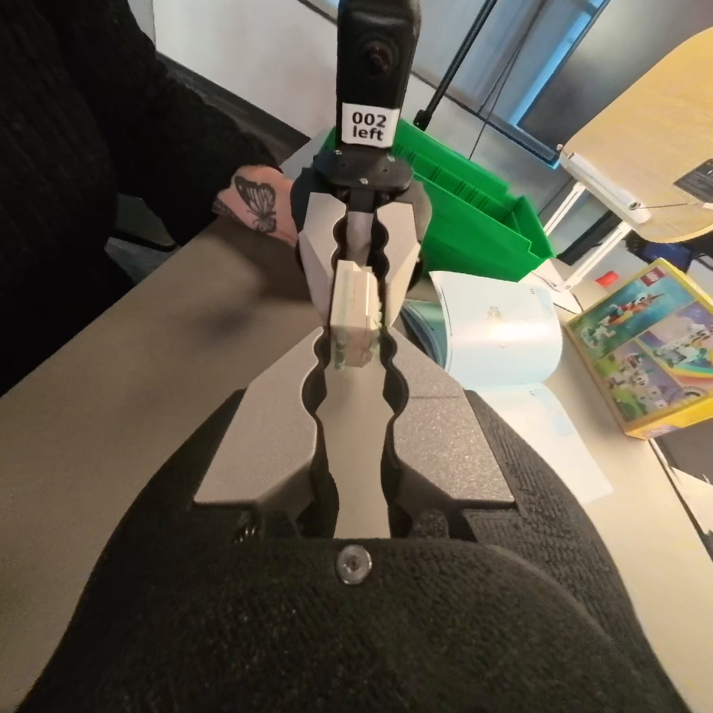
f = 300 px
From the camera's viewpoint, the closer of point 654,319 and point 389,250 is point 389,250.
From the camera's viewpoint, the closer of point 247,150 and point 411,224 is point 411,224.
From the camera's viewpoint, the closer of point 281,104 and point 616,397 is point 616,397.
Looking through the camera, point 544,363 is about 33.6 cm away.
